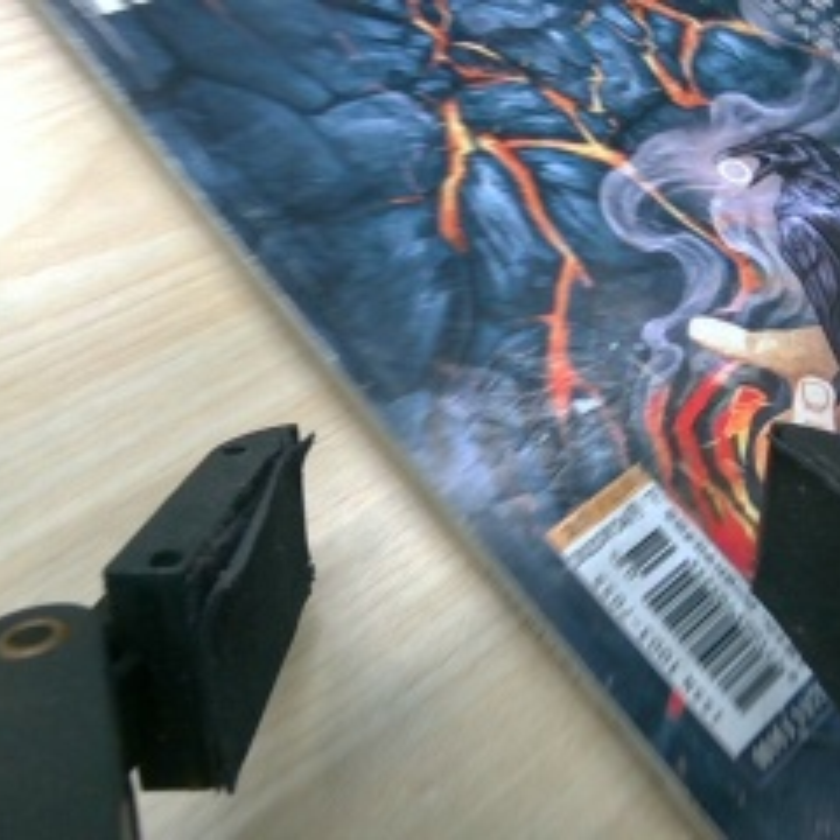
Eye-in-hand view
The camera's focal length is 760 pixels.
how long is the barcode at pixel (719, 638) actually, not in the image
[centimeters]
2.1 centimetres
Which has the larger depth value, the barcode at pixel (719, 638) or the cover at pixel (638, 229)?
the cover
